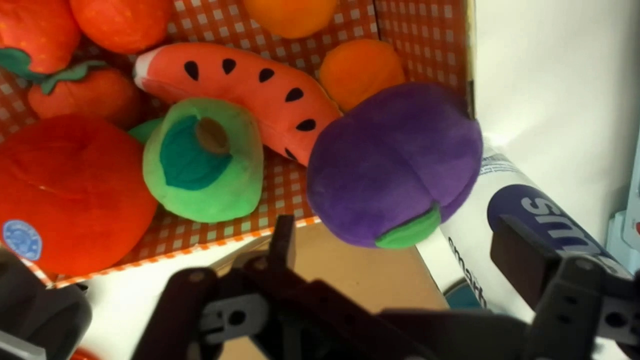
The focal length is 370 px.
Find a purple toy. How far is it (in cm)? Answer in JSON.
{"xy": [390, 160], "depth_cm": 14.4}
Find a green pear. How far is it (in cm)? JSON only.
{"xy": [203, 160], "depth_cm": 15.7}
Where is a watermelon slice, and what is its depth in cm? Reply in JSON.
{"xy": [240, 82], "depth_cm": 21.3}
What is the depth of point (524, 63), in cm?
27.2
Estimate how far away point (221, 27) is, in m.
0.24
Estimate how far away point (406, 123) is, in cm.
14.7
